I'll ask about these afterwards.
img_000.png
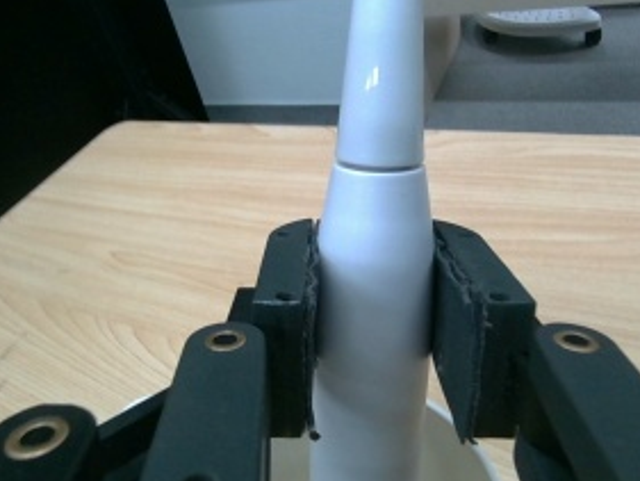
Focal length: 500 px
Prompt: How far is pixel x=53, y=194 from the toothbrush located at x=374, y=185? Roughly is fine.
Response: The toothbrush located at x=374, y=185 lies at a distance from pixel x=53, y=194 of about 47 centimeters.

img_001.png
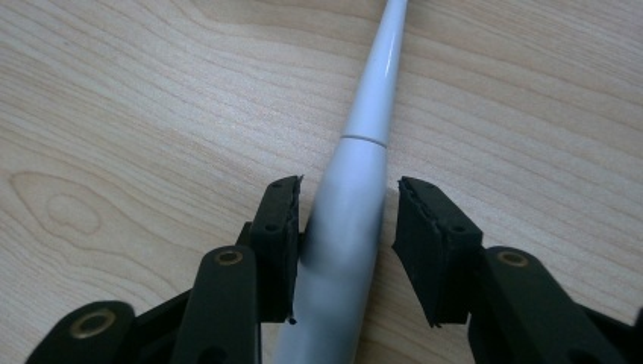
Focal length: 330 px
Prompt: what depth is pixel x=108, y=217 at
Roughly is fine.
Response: From the viewpoint of this photo, pixel x=108, y=217 is 13 centimeters away.

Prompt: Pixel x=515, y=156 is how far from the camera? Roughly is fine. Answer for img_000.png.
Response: From the lens, pixel x=515, y=156 is about 36 centimeters away.

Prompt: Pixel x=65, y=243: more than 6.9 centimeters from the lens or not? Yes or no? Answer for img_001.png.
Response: Yes

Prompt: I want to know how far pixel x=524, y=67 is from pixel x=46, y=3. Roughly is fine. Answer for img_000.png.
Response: Measured point to point, pixel x=524, y=67 and pixel x=46, y=3 are 137 centimeters apart.

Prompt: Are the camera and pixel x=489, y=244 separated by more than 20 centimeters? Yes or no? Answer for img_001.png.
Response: No

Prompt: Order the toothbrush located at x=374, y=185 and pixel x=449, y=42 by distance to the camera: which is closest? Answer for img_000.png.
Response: Of the two, the toothbrush located at x=374, y=185 and pixel x=449, y=42, the one nearest the camera is the toothbrush located at x=374, y=185.

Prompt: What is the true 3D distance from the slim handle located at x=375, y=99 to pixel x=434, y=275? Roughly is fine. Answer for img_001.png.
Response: Between the slim handle located at x=375, y=99 and pixel x=434, y=275, the distance is 6 centimeters.

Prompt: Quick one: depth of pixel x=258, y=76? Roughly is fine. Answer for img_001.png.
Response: Judging by eye, pixel x=258, y=76 is 13 centimeters from the camera.

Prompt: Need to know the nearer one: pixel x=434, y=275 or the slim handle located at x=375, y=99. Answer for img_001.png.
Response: Between the slim handle located at x=375, y=99 and pixel x=434, y=275, the nearer to the camera turns out to be pixel x=434, y=275.

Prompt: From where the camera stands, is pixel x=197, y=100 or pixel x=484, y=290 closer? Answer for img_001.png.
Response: Of pixel x=197, y=100 and pixel x=484, y=290, the shallower in depth is pixel x=484, y=290.

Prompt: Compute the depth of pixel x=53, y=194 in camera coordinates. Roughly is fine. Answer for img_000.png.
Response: The estimated depth of pixel x=53, y=194 from the camera is 48 centimeters.

